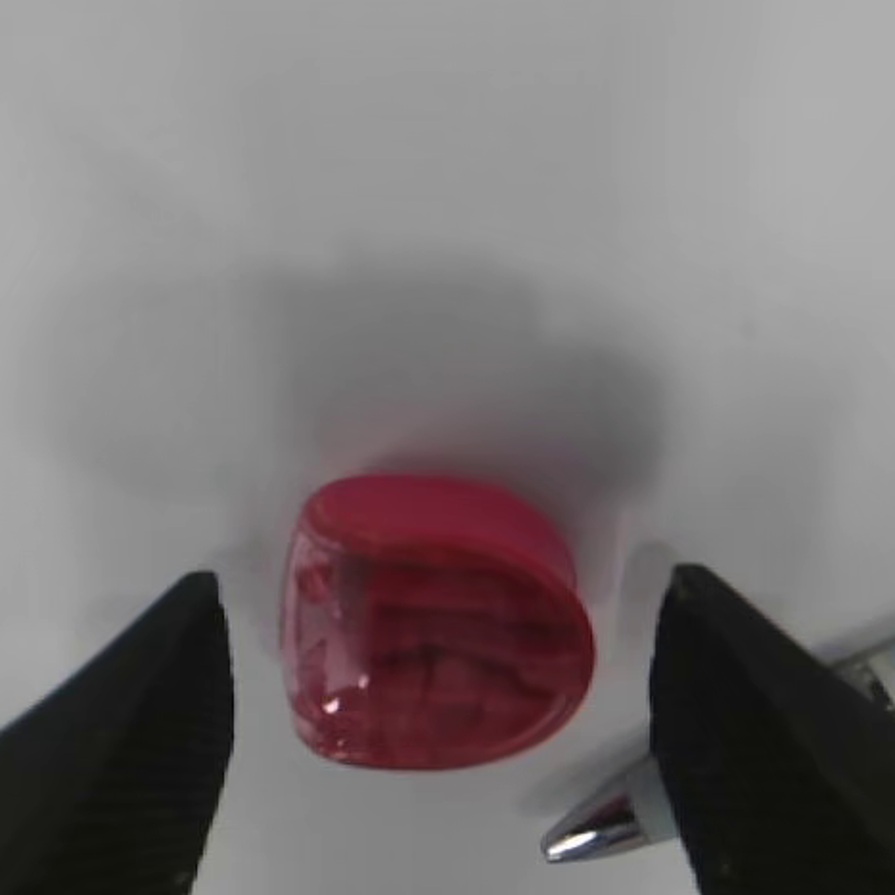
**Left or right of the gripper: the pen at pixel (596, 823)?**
right

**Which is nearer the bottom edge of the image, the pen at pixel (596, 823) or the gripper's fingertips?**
the pen at pixel (596, 823)

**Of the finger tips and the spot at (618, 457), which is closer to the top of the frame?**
the spot at (618, 457)

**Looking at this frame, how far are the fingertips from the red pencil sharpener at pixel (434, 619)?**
0.3 centimetres

